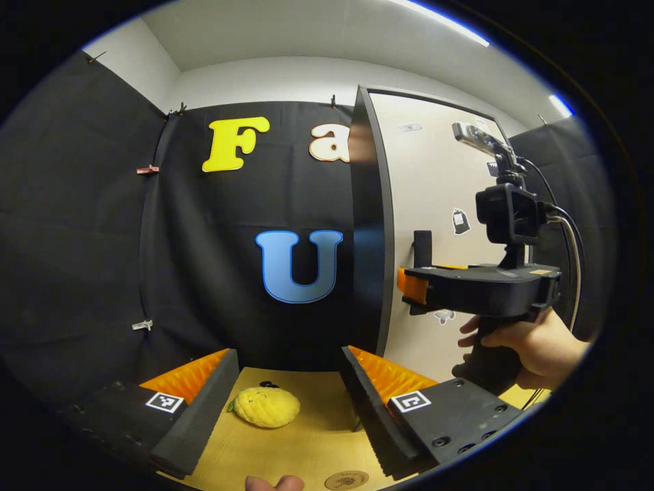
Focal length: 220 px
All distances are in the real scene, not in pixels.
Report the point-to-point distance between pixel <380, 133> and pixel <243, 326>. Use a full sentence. In the real scene, pixel <380, 133> and pixel <243, 326> are separated by 83.3 centimetres, point to point.
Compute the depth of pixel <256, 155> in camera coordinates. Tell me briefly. The range from the camera to pixel <256, 155> is 78.9 centimetres.
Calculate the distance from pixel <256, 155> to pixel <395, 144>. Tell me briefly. The estimated distance from pixel <395, 144> to pixel <256, 155> is 63.3 centimetres.
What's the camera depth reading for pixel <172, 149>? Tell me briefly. Looking through the camera, pixel <172, 149> is about 71.0 centimetres away.
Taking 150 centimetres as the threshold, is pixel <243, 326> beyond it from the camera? no
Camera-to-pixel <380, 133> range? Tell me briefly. Pixel <380, 133> is at a depth of 35.9 centimetres.
